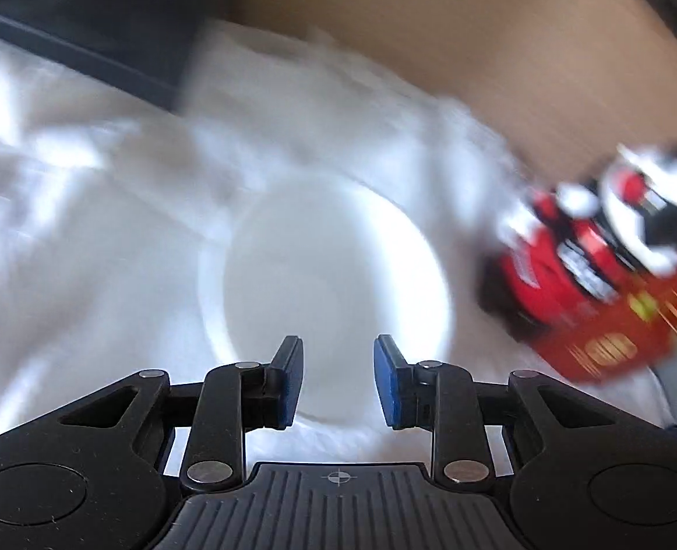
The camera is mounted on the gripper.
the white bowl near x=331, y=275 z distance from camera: 32.2 centimetres
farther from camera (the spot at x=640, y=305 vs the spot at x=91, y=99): the spot at x=640, y=305
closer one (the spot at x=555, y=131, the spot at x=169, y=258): the spot at x=169, y=258
